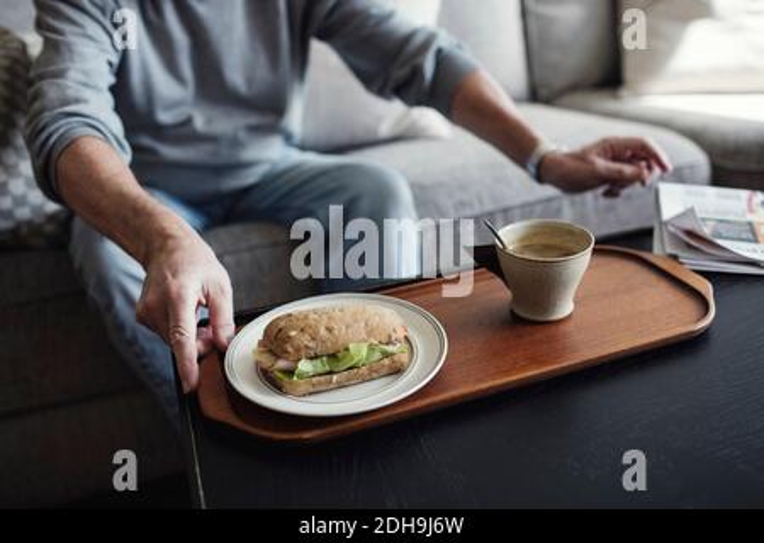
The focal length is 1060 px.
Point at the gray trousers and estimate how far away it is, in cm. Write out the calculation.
Position in the image: (247, 204)
Endpoints: (101, 309), (389, 170)
Size in pixels = sqrt((389 - 101)^2 + (309 - 170)^2) = 320 px
Real size: about 42.0 cm
Depth = focal length * real size / size in pixels = 1060 * 42.0 / 320 = 139.1 cm
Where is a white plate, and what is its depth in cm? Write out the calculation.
Position in the image: (347, 396)
Endpoints: (226, 375), (447, 350)
Size in pixels = sqrt((447 - 226)^2 + (375 - 350)^2) = 222 px
Real size: about 19.4 cm
Depth = focal length * real size / size in pixels = 1060 * 19.4 / 222 = 92.6 cm
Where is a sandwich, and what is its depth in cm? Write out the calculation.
Position in the image: (331, 348)
Endpoints: (255, 358), (406, 338)
Size in pixels = sqrt((406 - 255)^2 + (358 - 338)^2) = 152 px
Real size: about 13.3 cm
Depth = focal length * real size / size in pixels = 1060 * 13.3 / 152 = 92.8 cm
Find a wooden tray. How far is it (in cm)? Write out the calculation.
Position in the image: (505, 343)
Endpoints: (214, 419), (708, 287)
Size in pixels = sqrt((708 - 214)^2 + (419 - 287)^2) = 511 px
Real size: about 48.2 cm
Depth = focal length * real size / size in pixels = 1060 * 48.2 / 511 = 100.0 cm
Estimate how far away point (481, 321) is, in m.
1.04
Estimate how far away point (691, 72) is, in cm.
200.1
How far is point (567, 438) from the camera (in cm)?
87.7
